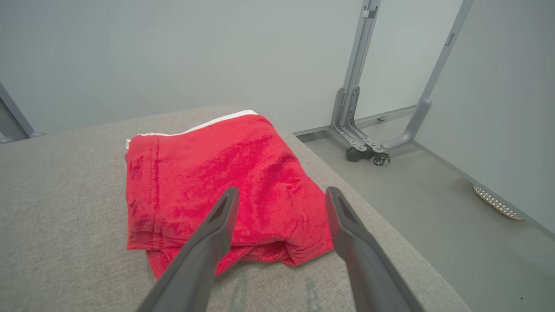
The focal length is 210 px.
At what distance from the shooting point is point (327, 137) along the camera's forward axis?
1.04 m

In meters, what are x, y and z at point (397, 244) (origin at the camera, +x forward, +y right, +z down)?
(0.180, 0.104, 0.060)

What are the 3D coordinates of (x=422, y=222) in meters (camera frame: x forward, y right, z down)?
(0.662, 0.461, 0.153)

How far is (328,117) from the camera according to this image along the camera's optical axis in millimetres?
918

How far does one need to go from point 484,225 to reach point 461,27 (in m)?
0.61

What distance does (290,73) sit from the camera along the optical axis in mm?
716

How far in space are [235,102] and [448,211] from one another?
804mm

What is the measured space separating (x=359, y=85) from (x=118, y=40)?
0.81 m

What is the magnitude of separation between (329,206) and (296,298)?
0.08 meters

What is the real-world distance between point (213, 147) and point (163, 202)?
0.251 ft

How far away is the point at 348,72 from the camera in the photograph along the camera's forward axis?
807 mm

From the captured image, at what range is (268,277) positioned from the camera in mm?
147

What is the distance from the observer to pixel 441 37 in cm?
88.3

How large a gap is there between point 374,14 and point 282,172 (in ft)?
2.58

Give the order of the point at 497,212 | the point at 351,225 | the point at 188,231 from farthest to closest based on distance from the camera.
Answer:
1. the point at 497,212
2. the point at 188,231
3. the point at 351,225

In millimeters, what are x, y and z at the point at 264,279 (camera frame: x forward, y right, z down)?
(147, -8, 73)

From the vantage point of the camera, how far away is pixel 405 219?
0.67 metres

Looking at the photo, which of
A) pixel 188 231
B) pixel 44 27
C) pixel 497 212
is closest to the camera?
pixel 188 231

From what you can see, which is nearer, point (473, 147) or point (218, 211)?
point (218, 211)

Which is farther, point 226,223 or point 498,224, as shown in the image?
point 498,224

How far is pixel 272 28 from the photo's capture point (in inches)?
23.84

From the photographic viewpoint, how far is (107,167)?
8.73 inches

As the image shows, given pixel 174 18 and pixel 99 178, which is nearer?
pixel 99 178
